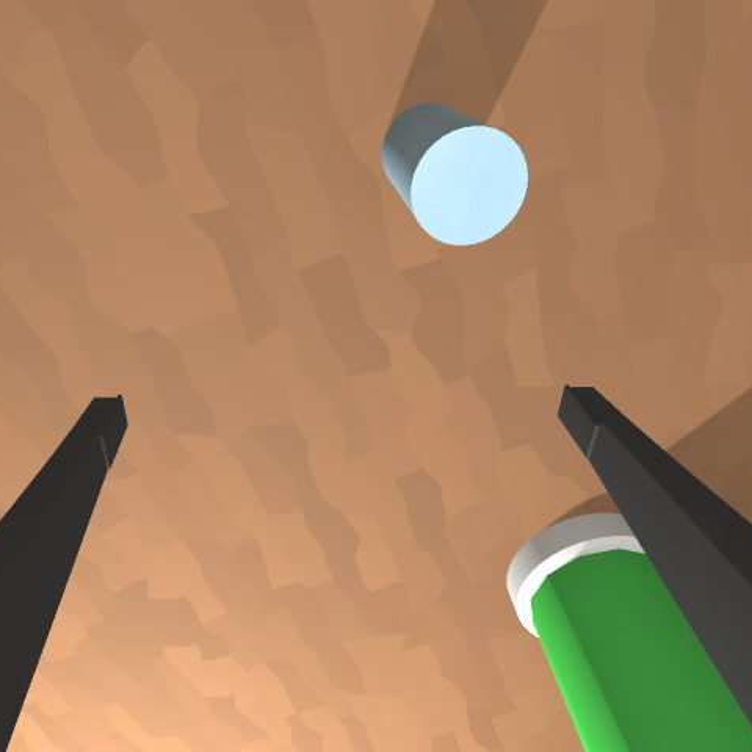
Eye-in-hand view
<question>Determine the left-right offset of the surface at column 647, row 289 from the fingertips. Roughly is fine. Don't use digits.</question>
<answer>right fourteen centimetres</answer>
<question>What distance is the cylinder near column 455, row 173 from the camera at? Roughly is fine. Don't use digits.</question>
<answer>seventeen centimetres</answer>
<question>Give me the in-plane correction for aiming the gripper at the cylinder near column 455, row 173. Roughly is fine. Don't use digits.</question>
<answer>right four centimetres, up three centimetres</answer>
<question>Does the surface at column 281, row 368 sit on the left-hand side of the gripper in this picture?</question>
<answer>yes</answer>
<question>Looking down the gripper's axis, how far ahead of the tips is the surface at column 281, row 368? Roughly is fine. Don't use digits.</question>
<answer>thirteen centimetres</answer>
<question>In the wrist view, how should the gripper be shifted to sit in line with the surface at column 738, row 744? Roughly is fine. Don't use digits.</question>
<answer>right fifteen centimetres, down sixteen centimetres</answer>
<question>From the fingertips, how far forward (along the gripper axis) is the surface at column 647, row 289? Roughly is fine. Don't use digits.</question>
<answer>thirteen centimetres</answer>
